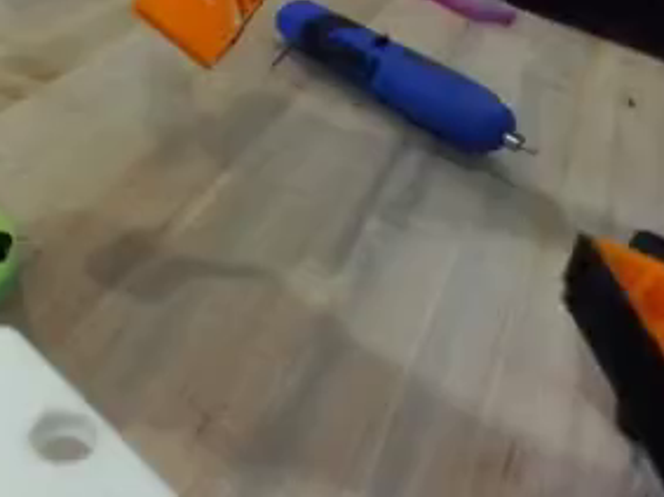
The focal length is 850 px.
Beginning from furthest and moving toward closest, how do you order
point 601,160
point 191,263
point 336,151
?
point 601,160, point 336,151, point 191,263

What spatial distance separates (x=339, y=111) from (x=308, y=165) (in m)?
0.092

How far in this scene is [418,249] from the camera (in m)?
0.528

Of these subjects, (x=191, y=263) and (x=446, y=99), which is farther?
(x=446, y=99)

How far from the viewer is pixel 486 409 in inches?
17.07

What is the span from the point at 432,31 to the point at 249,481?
1.924ft

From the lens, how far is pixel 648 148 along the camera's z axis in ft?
2.489

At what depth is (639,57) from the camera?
3.097 ft

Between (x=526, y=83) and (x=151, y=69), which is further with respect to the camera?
(x=526, y=83)

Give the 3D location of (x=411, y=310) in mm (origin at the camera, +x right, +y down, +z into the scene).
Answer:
(41, 33, 476)

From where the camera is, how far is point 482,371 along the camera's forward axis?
454 mm

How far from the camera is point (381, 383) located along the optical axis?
421mm

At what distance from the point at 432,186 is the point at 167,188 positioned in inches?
7.53

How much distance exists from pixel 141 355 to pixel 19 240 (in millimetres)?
95

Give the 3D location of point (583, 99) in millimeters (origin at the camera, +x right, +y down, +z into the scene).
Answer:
(216, -132, 805)

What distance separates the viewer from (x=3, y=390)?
105 mm

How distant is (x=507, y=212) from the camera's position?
1.959 ft

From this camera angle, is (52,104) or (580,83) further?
(580,83)

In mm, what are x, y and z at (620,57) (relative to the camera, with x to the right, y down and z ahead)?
(284, -193, 928)

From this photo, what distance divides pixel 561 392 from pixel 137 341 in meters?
0.219

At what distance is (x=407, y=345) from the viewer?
17.74 inches

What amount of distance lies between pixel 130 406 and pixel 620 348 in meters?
0.238

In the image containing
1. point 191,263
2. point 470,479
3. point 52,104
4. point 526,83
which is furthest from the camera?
point 526,83
